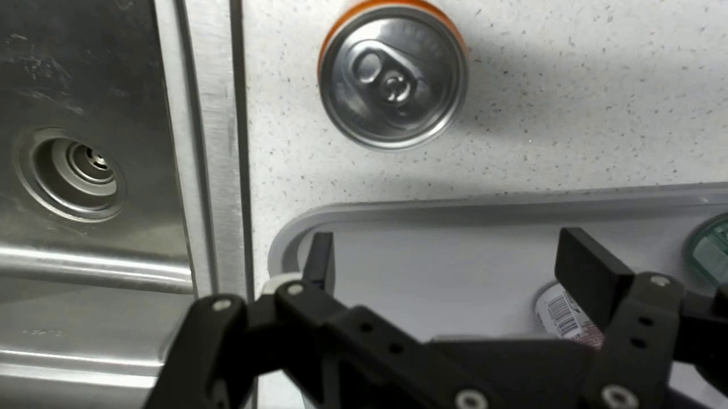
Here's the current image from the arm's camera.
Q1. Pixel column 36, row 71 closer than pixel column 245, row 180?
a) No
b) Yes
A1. a

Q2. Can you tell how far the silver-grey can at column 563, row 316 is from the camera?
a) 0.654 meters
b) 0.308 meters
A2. b

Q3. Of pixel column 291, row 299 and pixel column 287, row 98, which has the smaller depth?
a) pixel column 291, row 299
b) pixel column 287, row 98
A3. a

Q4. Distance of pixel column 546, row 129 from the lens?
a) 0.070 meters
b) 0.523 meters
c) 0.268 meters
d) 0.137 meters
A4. c

